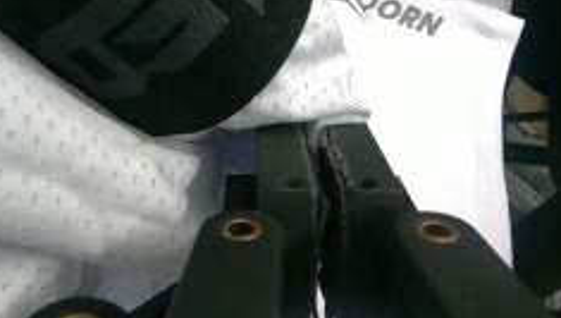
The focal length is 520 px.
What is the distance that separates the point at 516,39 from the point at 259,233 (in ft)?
0.63

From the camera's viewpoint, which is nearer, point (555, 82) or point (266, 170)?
point (266, 170)

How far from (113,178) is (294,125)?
3.8 cm

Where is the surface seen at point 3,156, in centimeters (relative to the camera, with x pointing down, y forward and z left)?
(0.0, 7.0, 3.8)

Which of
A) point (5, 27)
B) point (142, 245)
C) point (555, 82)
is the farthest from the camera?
point (555, 82)

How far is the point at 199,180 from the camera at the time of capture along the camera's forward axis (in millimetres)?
98

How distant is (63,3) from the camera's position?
2.57 inches

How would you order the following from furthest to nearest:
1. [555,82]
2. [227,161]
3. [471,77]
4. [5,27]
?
[555,82] → [471,77] → [227,161] → [5,27]

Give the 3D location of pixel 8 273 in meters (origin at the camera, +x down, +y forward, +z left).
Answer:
(0.019, 0.085, 0.045)

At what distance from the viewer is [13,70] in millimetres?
68

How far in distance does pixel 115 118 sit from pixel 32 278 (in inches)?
1.21

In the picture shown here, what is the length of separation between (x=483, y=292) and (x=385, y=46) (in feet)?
0.47

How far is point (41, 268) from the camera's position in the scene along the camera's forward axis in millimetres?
89

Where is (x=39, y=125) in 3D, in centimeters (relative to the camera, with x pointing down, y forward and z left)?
(-0.5, 7.1, 3.4)

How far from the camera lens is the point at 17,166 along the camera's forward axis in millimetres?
72

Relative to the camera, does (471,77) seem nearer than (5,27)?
No

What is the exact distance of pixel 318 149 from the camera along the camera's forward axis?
0.10 meters

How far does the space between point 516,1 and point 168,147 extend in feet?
0.79

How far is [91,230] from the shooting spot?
3.30 inches

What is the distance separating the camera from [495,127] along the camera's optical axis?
0.676ft

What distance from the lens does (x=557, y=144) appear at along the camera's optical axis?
85.1cm

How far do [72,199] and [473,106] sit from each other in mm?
166
